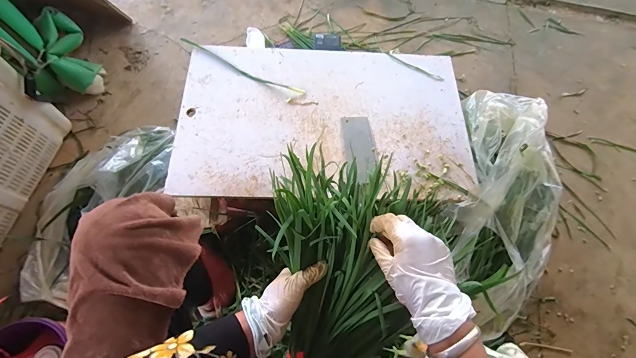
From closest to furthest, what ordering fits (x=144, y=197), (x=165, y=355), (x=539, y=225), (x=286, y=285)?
(x=165, y=355), (x=286, y=285), (x=144, y=197), (x=539, y=225)

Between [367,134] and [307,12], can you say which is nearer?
[367,134]

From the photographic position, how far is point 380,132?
717 mm

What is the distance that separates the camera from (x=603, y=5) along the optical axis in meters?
1.398

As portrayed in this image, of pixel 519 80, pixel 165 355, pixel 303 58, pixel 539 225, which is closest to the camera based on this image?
pixel 165 355

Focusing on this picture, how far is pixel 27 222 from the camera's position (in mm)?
891

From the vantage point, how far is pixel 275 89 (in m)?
0.750

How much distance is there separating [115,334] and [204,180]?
1.055 feet

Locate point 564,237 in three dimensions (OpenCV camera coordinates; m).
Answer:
(0.776, 0.183, 0.972)

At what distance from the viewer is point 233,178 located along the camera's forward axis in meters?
0.655

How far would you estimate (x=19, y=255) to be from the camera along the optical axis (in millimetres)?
849

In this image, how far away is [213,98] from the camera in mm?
727

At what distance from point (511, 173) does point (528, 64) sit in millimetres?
860

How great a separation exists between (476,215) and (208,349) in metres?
0.576

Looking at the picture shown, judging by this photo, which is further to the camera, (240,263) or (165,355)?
(240,263)

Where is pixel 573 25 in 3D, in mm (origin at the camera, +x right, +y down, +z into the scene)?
(1098, -657, 1326)

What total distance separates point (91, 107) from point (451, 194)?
1150 millimetres

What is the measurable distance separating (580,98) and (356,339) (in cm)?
131.5

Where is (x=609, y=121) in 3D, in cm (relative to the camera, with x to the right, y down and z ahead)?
(107.2, -21.0, 113.5)

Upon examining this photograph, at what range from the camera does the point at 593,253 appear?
95.6 centimetres

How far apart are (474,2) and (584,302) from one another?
121.0cm

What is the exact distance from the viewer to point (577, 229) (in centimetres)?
97.5

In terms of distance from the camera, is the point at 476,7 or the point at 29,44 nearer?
the point at 29,44
